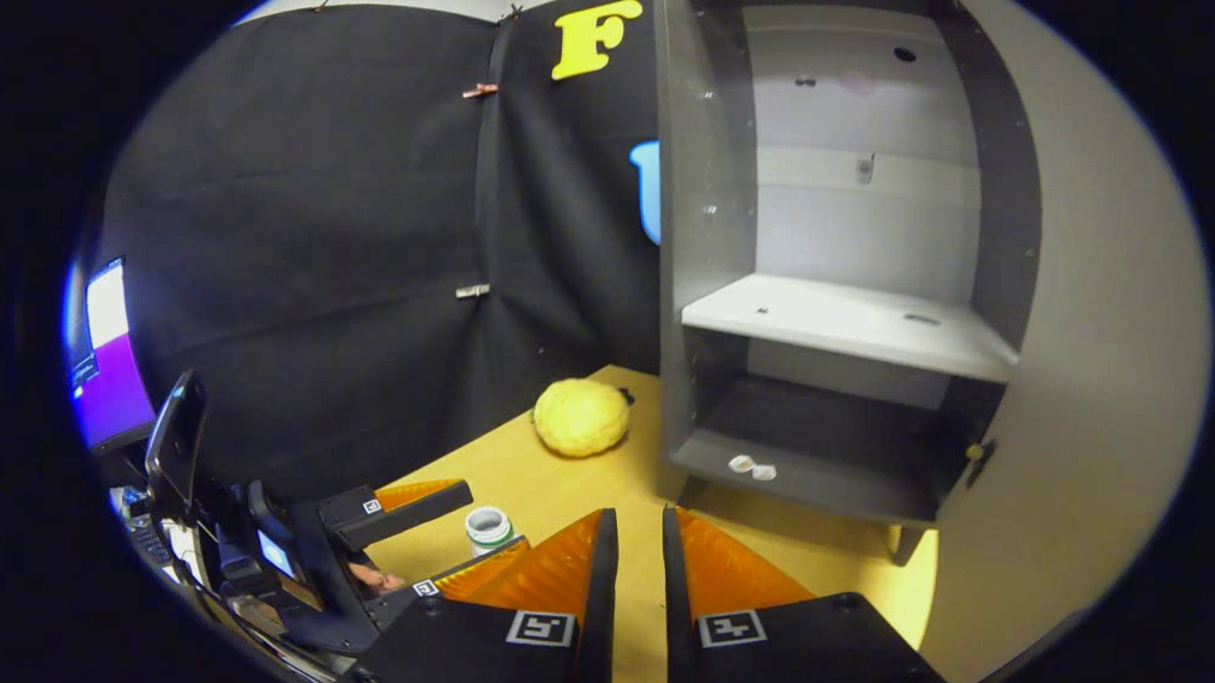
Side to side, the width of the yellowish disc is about 14.9cm.
